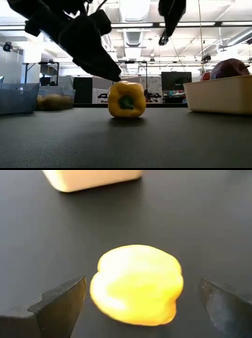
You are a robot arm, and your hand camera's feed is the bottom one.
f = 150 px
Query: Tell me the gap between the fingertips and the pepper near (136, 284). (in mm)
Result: 5 mm.
